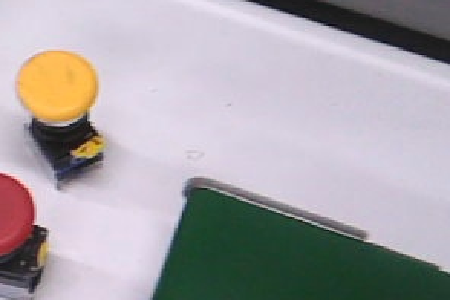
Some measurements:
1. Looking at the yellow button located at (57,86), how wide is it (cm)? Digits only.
3.6
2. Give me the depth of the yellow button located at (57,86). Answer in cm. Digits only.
34.0
